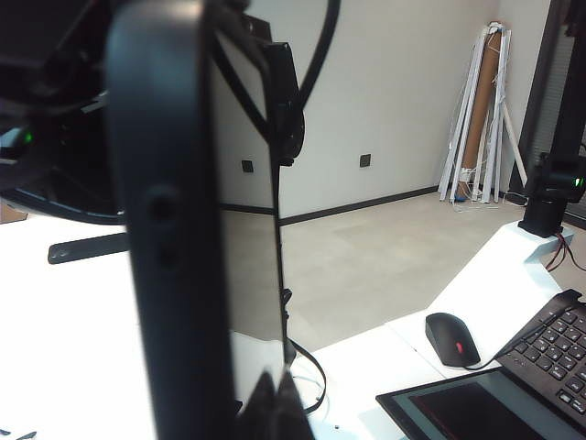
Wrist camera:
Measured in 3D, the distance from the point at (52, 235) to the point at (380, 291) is one hundred sixty-eight centimetres.
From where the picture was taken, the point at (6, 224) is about one hundred ten centimetres away.
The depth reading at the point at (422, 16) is three hundred two centimetres.
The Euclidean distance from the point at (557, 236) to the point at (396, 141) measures two hundred sixty-nine centimetres.
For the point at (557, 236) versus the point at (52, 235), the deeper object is the point at (52, 235).
